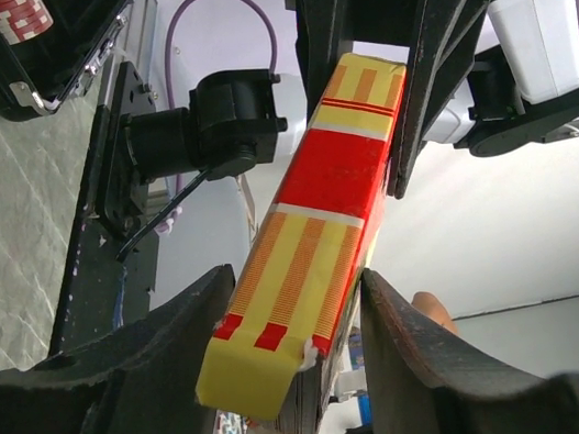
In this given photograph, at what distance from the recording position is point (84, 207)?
378mm

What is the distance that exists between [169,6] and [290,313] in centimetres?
67.2

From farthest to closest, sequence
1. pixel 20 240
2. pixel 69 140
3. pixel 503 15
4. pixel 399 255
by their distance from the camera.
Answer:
pixel 399 255 → pixel 69 140 → pixel 503 15 → pixel 20 240

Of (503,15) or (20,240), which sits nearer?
(20,240)

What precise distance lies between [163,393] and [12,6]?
265 millimetres

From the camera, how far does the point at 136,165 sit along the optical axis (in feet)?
1.48

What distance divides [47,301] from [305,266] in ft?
0.88

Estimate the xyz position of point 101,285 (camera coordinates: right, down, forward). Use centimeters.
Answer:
(-14.6, 5.3, 37.8)

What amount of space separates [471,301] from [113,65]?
225.1 cm

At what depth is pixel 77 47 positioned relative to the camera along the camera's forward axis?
1.134 feet

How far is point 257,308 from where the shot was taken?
0.317ft

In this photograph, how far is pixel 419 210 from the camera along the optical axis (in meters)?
1.57

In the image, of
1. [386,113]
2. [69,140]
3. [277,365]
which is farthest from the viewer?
[69,140]

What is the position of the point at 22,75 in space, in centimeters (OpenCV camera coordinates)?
(-14.9, -7.9, 27.2)

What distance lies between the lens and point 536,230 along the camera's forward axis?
177.6cm

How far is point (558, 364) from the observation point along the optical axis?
241.0 cm

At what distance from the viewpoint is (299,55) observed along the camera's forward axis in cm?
19.0

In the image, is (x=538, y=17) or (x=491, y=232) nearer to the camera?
(x=538, y=17)

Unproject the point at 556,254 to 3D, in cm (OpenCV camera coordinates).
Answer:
(115.5, 16.2, 197.8)

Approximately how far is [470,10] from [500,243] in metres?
1.85

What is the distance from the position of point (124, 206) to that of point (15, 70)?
0.17 metres

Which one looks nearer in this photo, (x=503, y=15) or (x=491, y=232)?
(x=503, y=15)

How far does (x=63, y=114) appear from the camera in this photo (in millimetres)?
374
